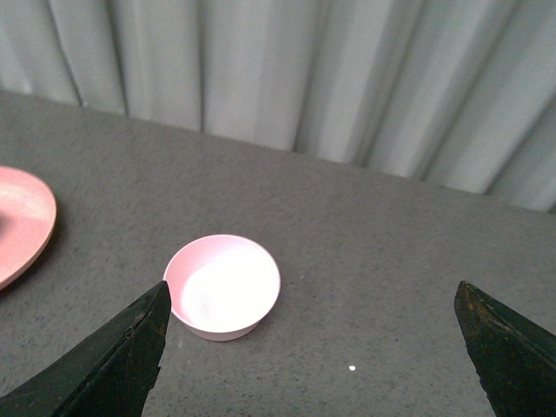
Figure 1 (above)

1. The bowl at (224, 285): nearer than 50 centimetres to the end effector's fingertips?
yes
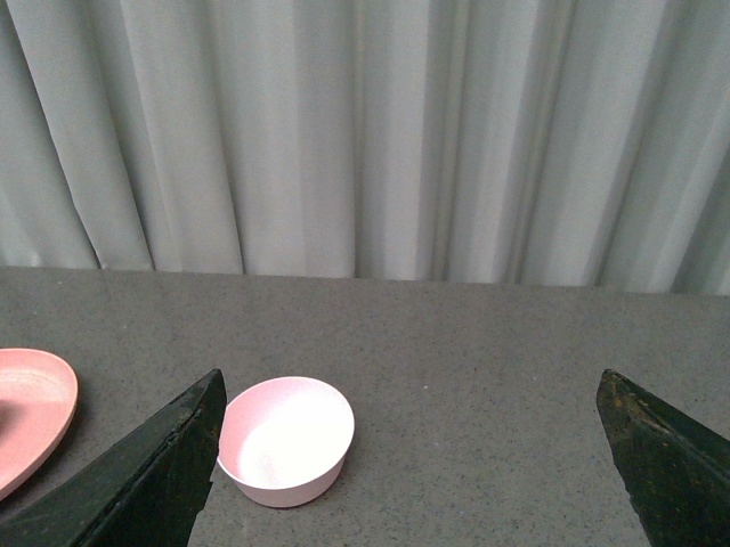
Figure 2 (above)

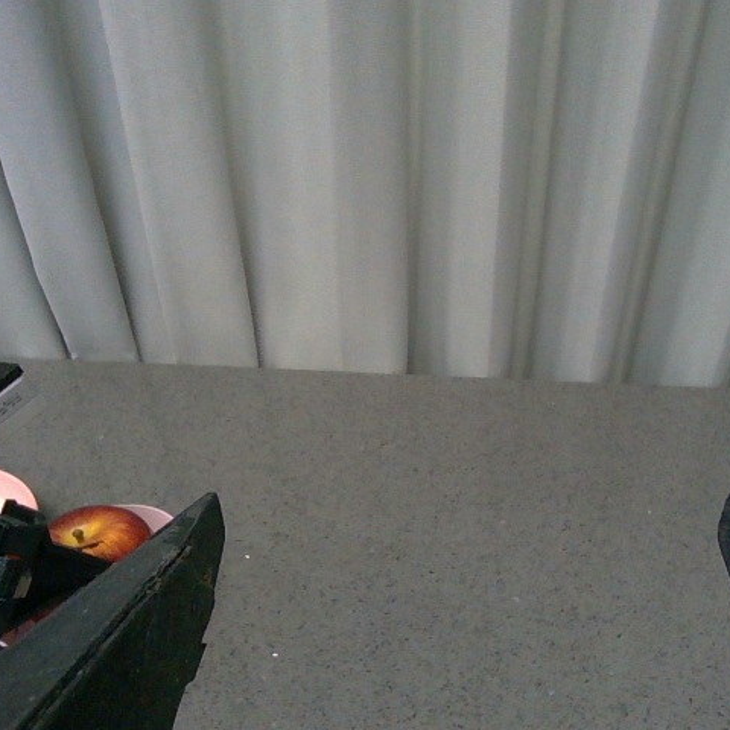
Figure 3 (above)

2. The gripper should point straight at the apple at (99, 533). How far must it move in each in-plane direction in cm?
left by 22.0 centimetres and down by 23.0 centimetres
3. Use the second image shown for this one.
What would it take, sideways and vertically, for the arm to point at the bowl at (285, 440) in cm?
left by 8.6 centimetres and down by 28.4 centimetres
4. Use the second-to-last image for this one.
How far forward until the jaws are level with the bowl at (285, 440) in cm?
22.4 centimetres
